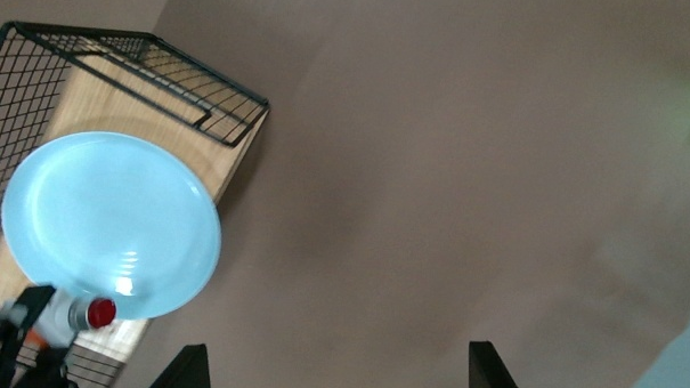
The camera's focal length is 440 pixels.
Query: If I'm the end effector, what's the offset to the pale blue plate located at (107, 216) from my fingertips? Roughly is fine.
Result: Travel 23 cm left, 1 cm up and 25 cm forward.
